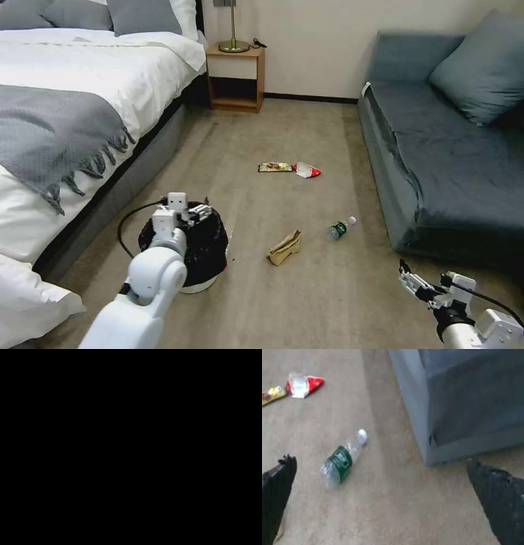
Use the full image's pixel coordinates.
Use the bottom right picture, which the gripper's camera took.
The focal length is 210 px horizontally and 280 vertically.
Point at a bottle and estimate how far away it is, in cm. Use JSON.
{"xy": [341, 460], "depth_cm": 57.6}
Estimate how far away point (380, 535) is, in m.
0.499
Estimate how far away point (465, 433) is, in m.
0.434
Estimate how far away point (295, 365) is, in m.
1.071
